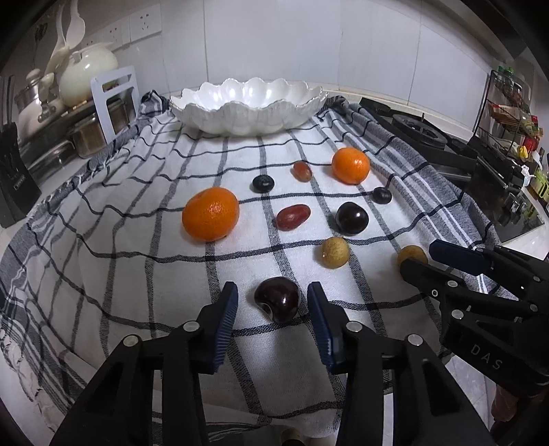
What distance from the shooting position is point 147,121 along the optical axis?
358 millimetres

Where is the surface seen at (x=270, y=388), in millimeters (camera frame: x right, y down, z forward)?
(-1, 89, 97)

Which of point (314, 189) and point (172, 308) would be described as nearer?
point (172, 308)

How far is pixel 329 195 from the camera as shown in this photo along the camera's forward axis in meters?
0.21

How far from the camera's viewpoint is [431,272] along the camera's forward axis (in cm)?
10.6

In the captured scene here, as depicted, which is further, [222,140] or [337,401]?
[222,140]

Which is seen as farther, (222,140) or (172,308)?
(222,140)

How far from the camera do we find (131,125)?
0.33m

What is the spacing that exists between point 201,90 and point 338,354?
1.618 ft

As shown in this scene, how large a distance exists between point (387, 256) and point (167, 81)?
0.58 meters

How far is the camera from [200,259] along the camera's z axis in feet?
0.52

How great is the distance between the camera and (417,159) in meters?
0.22

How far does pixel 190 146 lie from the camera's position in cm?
28.9

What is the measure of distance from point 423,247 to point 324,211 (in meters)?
0.11

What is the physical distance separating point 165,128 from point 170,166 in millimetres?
197

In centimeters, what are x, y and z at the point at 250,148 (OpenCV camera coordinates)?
(-3.0, -12.0, 28.0)

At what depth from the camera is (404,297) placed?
13.3cm

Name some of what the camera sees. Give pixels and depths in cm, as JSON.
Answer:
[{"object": "glossy dark cherry", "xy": [277, 299], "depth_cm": 11.6}]
